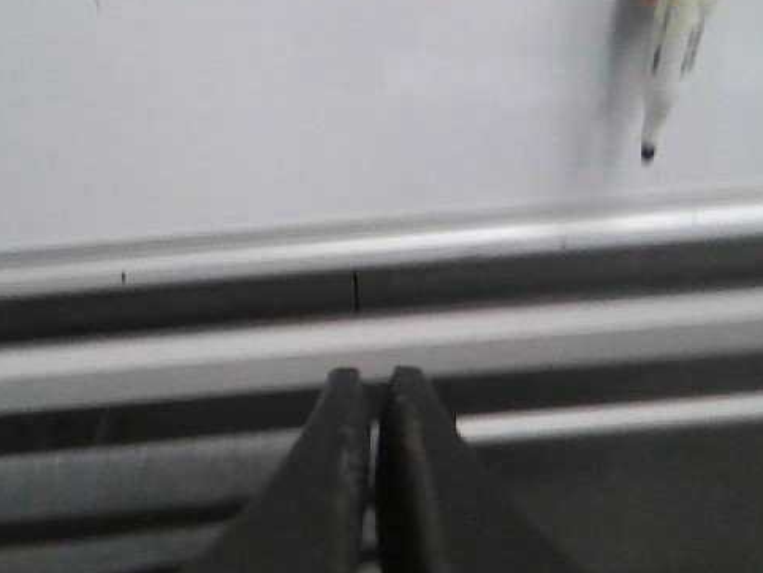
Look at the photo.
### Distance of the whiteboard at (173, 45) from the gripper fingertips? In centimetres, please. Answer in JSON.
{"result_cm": 17.6}

